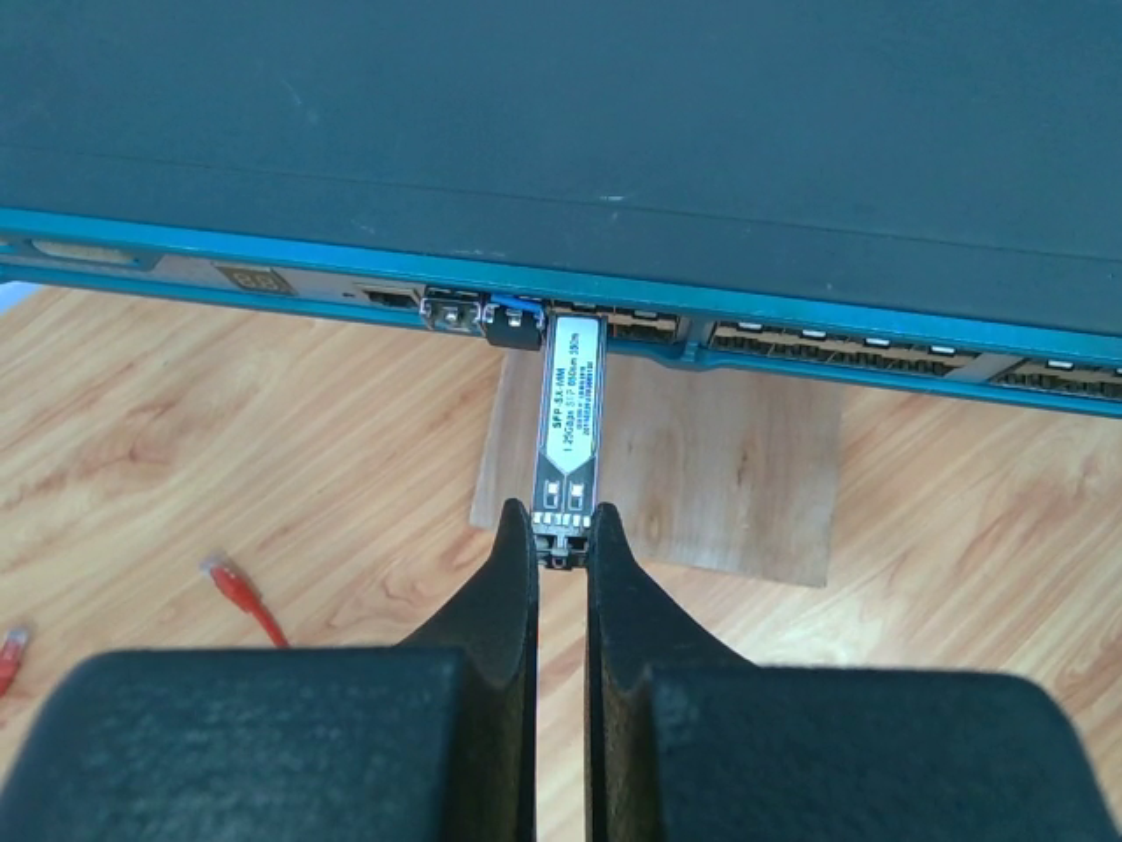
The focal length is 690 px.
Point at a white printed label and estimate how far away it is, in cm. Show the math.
Position in the image: (570, 437)
Edge pixels: (568, 473), (580, 319)
Size in the image = √((580 - 568)² + (473 - 319)²) = 154 px
Physical size ≈ 3.4 cm
Distance = focal length × physical size / size in the image = 690 × 3.4 / 154 = 15.2 cm
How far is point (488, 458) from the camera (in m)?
0.439
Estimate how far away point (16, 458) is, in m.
0.460
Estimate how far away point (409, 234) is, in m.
0.146
